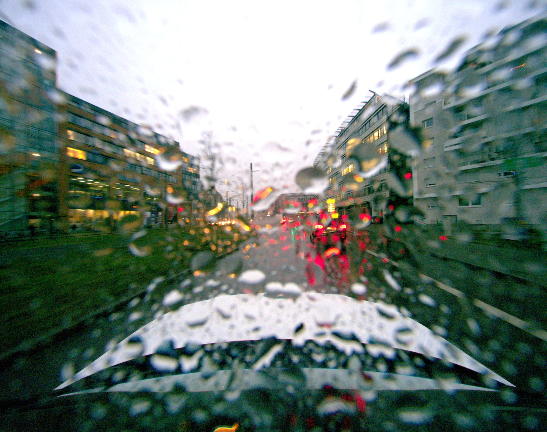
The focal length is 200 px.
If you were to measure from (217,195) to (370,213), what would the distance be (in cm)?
3964

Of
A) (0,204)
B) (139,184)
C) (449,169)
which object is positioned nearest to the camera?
(449,169)

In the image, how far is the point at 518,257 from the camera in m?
6.48

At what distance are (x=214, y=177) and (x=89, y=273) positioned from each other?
6.25m

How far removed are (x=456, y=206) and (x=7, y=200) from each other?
203 ft

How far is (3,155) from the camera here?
27.8 m

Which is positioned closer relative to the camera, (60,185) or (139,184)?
(60,185)

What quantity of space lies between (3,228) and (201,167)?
3939cm

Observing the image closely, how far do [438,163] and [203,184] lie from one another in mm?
31702

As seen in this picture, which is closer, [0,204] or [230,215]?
[0,204]

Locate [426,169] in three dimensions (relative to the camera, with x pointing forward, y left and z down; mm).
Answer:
(29137, -21195, -6423)

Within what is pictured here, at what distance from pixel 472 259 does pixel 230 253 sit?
8.48m

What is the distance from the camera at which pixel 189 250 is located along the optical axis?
927 centimetres

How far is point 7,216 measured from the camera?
29.0m

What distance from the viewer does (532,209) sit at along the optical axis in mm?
21688

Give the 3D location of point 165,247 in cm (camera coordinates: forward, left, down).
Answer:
(1124, 616, 177)

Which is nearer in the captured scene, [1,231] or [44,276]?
[44,276]

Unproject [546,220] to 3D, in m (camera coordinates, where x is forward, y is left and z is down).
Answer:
(6.98, -9.17, 0.20)

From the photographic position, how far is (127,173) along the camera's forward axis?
4795 centimetres

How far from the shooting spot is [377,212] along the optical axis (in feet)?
138

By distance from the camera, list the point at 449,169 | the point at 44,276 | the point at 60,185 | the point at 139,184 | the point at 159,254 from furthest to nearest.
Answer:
the point at 139,184 → the point at 60,185 → the point at 449,169 → the point at 159,254 → the point at 44,276

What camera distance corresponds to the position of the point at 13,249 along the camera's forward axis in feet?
41.0

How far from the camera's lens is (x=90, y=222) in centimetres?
4033
